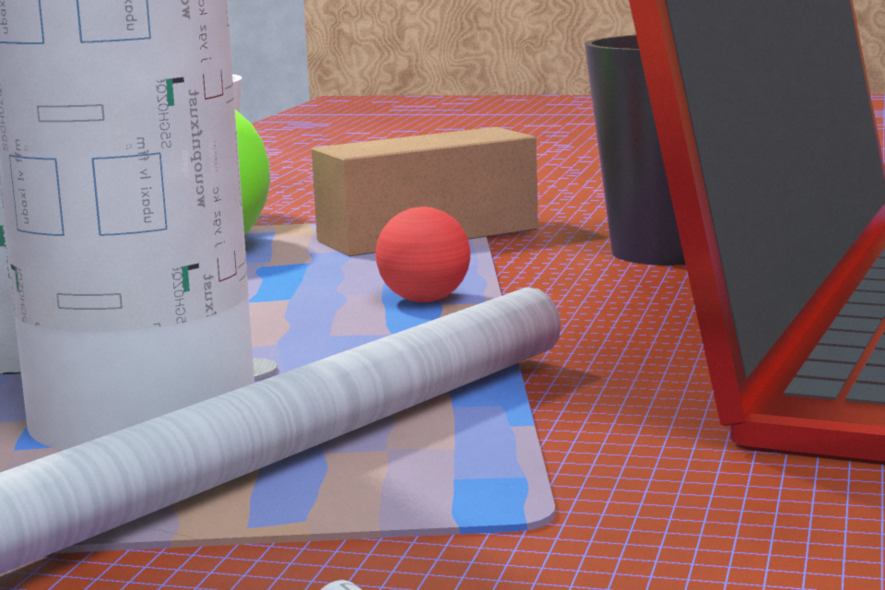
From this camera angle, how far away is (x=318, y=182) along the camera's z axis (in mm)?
759

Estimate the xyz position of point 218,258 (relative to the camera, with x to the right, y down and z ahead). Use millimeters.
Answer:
(-71, -12, 488)

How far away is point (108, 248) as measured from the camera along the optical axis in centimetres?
46.8

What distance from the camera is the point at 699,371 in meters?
0.550

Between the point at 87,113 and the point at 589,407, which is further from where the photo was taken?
the point at 589,407

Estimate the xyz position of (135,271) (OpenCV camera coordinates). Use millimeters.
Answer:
(-93, -7, 471)

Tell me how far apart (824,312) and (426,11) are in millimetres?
791

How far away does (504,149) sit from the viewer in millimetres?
761

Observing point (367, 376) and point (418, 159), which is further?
point (418, 159)

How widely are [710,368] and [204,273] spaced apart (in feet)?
0.522

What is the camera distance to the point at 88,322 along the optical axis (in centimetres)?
47.5

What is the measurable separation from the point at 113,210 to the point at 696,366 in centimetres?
21.7

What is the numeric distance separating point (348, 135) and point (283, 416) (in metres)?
0.686

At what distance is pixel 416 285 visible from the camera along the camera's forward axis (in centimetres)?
63.3

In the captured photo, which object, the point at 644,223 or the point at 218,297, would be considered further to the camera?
the point at 644,223

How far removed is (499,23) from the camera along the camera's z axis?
1.296 m

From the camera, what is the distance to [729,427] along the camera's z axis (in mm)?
477
